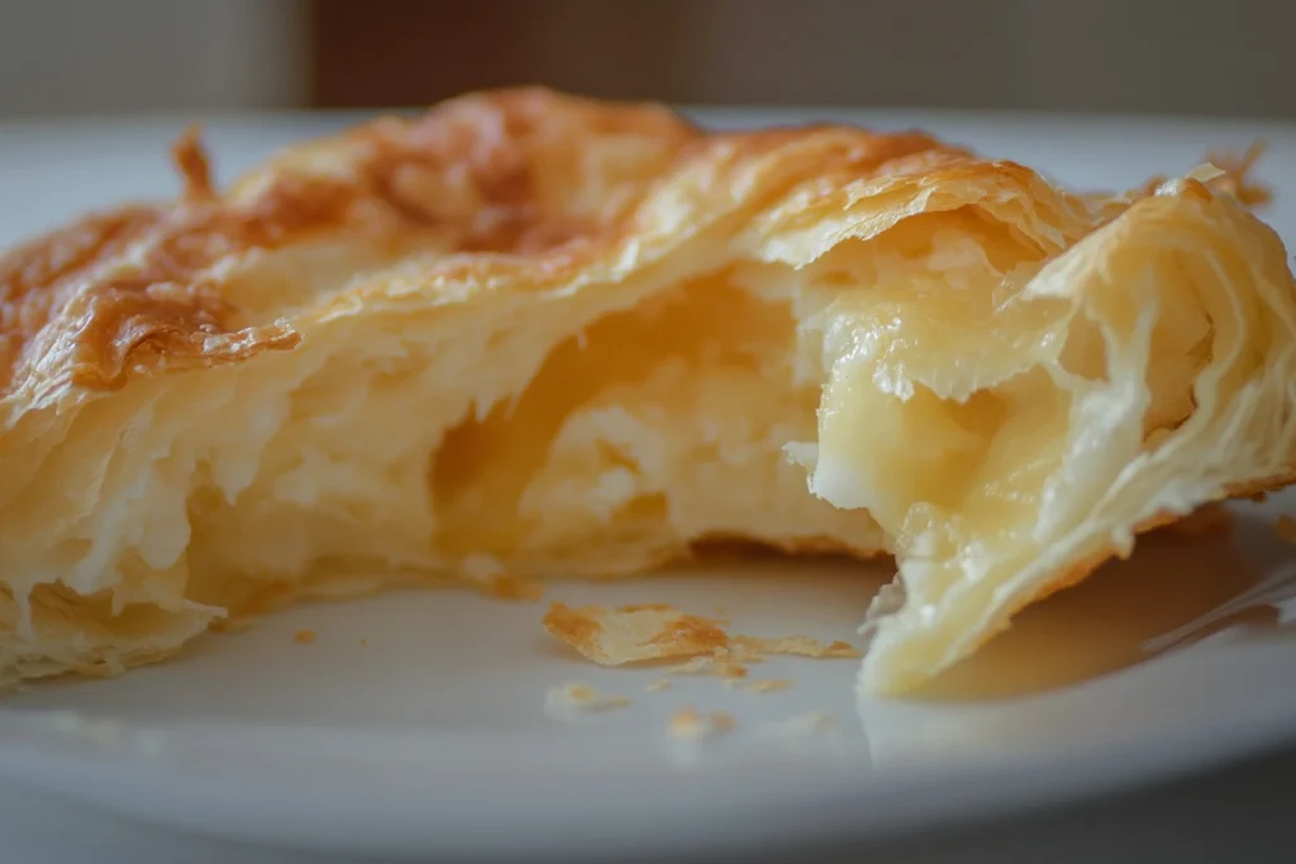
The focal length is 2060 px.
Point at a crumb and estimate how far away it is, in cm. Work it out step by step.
Location: (672, 639)
Edge pixels: (543, 624), (859, 654)
Size in the image = √((859 - 543)² + (654 - 624)²) = 317 px
Physical size ≈ 2.5 cm
Distance = focal length × physical size / size in the image = 2060 × 2.5 / 317 = 16.2 cm
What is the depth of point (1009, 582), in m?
0.146
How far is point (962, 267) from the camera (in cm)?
16.3
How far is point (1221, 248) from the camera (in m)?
0.148
